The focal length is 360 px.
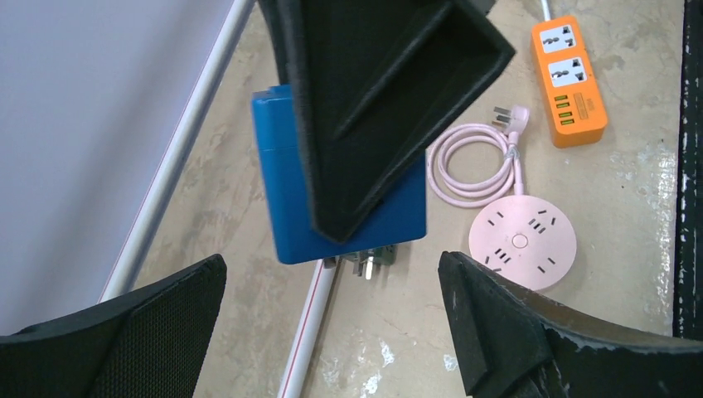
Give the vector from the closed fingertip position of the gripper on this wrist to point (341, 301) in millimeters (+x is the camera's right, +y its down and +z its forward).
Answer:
(-12, 98, 292)

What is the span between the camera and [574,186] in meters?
0.384

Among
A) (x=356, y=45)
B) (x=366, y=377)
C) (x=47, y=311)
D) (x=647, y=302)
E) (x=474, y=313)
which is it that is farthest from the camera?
(x=47, y=311)

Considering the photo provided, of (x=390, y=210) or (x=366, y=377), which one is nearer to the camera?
(x=390, y=210)

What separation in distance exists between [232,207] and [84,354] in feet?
1.710

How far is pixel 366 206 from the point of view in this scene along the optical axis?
10.8 centimetres

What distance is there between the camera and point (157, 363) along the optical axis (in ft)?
0.303

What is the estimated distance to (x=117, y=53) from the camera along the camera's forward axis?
1.861ft

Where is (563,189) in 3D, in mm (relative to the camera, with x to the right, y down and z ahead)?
(225, -14, 387)

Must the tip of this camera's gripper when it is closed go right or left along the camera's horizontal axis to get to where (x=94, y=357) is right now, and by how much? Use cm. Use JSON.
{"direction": "left", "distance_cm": 4.4}

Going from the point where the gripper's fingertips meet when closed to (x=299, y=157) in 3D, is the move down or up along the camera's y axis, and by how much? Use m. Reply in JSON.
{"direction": "up", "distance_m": 0.038}

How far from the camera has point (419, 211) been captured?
0.124 metres

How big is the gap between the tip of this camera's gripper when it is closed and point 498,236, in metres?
0.269

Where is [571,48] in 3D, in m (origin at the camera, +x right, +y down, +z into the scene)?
(0.247, -0.177, 0.406)

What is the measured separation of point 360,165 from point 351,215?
0.051 ft

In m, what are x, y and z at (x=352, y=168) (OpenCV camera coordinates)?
(-0.001, -0.009, 0.102)

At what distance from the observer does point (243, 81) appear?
0.669m

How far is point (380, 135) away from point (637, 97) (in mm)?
431

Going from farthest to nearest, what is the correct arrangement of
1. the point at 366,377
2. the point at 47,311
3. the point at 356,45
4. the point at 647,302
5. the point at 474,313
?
the point at 47,311 → the point at 366,377 → the point at 647,302 → the point at 474,313 → the point at 356,45

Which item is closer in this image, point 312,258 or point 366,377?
point 312,258

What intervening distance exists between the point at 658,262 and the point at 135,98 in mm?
751

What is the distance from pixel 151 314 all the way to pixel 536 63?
47.4 cm

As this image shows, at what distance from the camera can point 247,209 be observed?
1.816 feet

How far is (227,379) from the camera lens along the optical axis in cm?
46.3

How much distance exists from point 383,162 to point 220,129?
24.08 inches

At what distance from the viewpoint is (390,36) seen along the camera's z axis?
90 mm

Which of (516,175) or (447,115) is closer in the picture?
(447,115)
